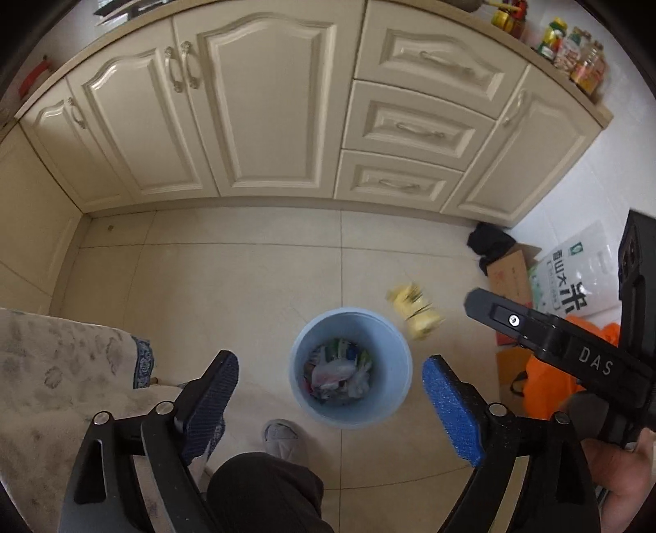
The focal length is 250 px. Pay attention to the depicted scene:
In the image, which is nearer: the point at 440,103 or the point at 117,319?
the point at 440,103

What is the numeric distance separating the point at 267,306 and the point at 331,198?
1.238ft

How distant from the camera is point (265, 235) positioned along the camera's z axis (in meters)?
0.842

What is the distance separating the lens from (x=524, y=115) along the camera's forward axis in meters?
0.407

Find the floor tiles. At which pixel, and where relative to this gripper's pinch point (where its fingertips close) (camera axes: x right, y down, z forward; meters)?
(230, 287), offset (-0.311, -0.034, 0.633)

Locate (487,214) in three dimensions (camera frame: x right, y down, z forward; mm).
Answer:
(567, -262, 801)

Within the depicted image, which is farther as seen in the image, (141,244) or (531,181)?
(141,244)

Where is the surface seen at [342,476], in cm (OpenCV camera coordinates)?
(3.0, 53.3, 59.4)

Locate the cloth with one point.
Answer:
(53, 369)

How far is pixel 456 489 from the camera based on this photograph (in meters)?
0.584

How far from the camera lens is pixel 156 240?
0.798 m

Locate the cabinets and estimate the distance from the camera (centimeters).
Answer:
(262, 107), 45.5 centimeters

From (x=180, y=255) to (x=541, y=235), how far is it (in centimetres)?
131.4

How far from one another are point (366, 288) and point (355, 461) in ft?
1.730

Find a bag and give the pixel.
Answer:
(550,386)

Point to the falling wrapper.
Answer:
(414, 313)

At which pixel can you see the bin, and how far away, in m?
(350, 369), 0.636 m

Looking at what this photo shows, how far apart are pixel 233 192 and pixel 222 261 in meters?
0.224

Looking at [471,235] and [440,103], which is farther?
[471,235]

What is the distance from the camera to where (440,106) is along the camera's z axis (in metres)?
0.446

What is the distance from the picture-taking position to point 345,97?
0.445m

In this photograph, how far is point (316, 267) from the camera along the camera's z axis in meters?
0.816

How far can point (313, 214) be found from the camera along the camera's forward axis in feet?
2.913
